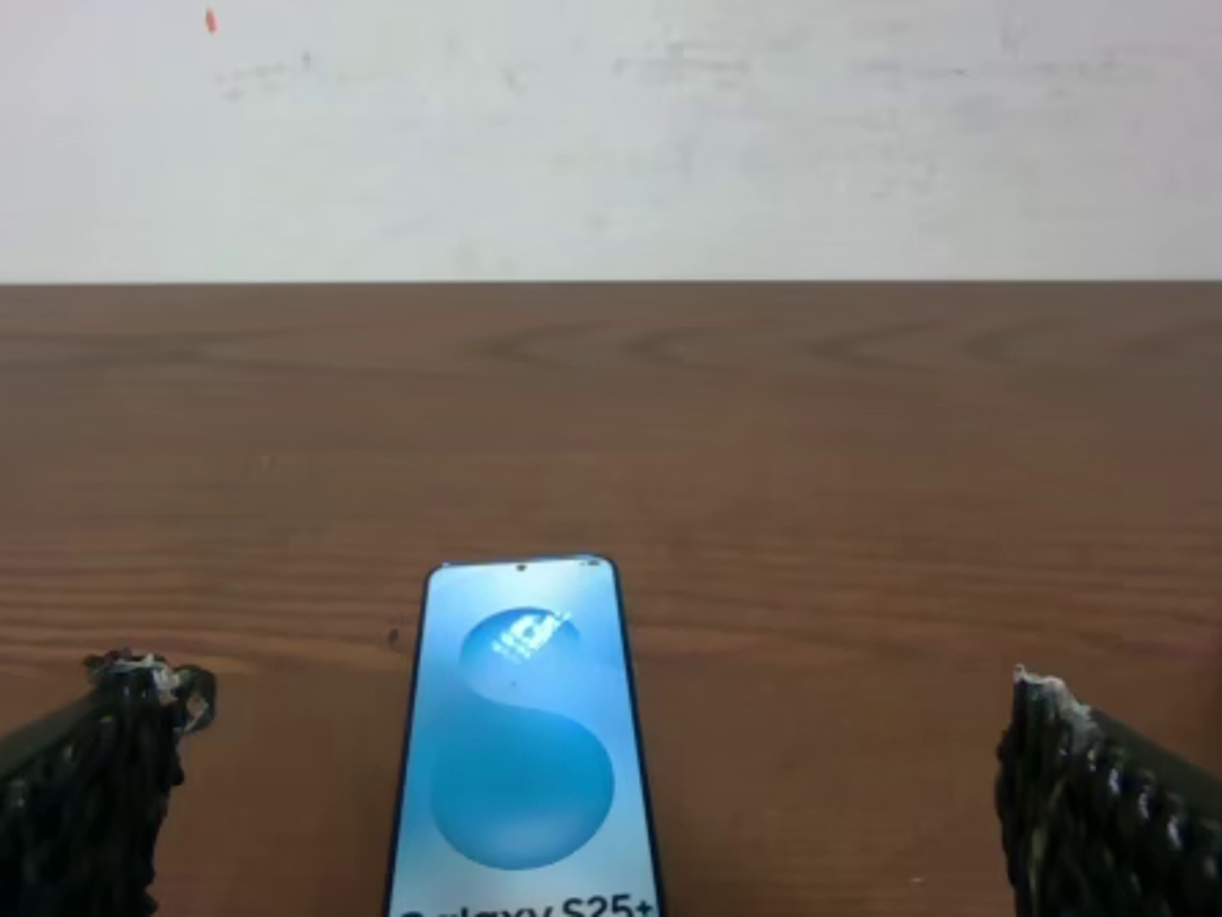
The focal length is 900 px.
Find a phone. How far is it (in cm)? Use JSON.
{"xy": [525, 844], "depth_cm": 25.4}
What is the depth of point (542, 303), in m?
0.586
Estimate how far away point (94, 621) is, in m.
0.339
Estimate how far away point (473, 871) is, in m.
0.247
